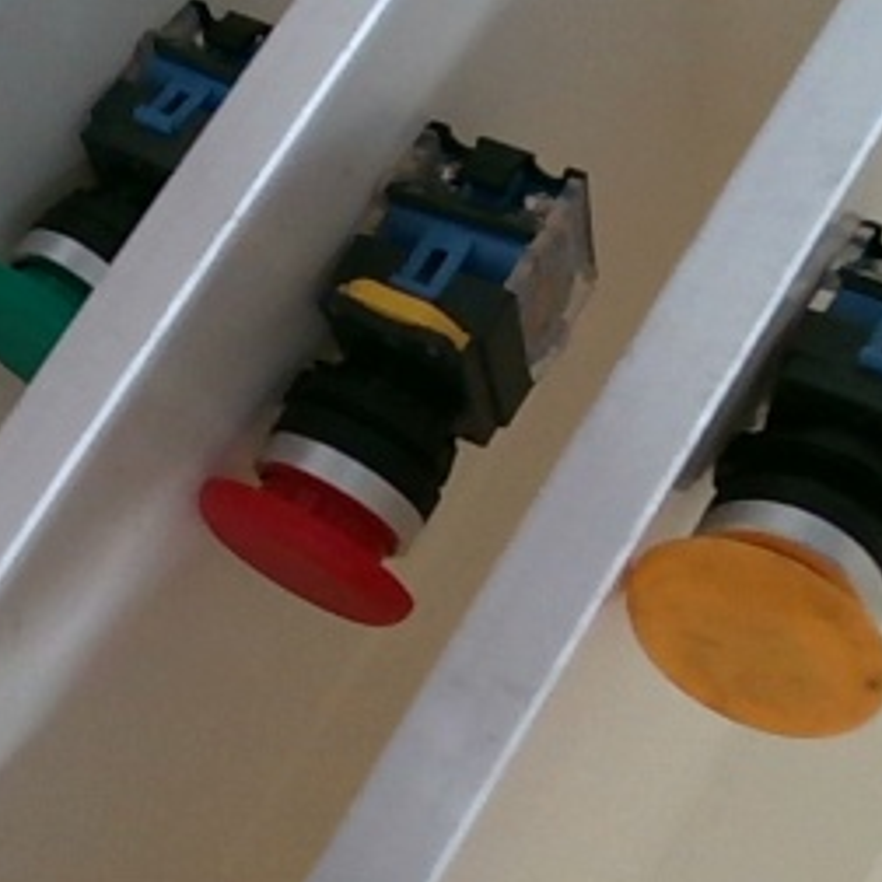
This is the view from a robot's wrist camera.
larger camera distance the green button near x=12, y=302 or the orange-capped button near x=764, y=621	the green button
the red button near x=309, y=551 maximum length	3.5cm
